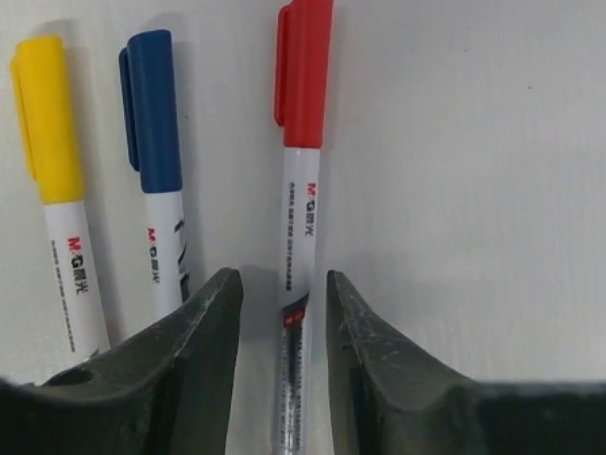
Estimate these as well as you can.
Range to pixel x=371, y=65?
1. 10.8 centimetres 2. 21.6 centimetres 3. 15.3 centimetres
3. 15.3 centimetres
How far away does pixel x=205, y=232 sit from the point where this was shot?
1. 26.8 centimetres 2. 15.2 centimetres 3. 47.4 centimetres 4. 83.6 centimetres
2. 15.2 centimetres
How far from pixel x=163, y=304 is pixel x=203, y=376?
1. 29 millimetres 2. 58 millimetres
2. 58 millimetres
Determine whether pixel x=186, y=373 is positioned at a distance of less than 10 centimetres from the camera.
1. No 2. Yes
2. Yes
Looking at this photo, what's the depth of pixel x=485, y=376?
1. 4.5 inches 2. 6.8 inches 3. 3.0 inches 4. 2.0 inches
2. 6.8 inches
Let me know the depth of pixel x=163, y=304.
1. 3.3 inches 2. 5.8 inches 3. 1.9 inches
2. 5.8 inches
